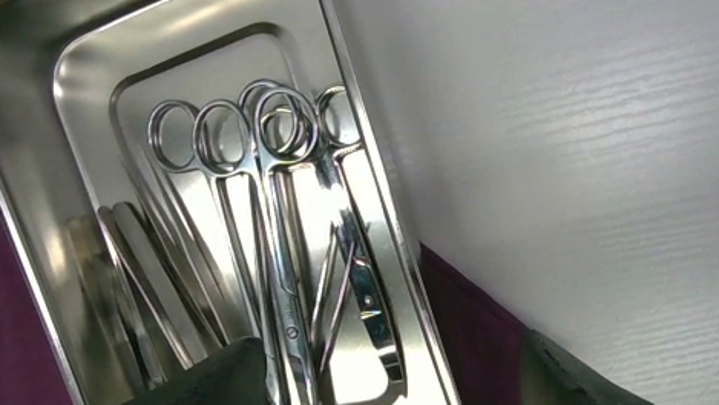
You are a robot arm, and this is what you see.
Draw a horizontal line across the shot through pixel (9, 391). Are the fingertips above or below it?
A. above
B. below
A.
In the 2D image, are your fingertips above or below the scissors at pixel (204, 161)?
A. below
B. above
A.
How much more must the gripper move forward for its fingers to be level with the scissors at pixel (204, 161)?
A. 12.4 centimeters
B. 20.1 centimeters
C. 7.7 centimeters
A.
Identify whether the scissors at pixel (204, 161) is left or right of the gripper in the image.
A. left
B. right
A.
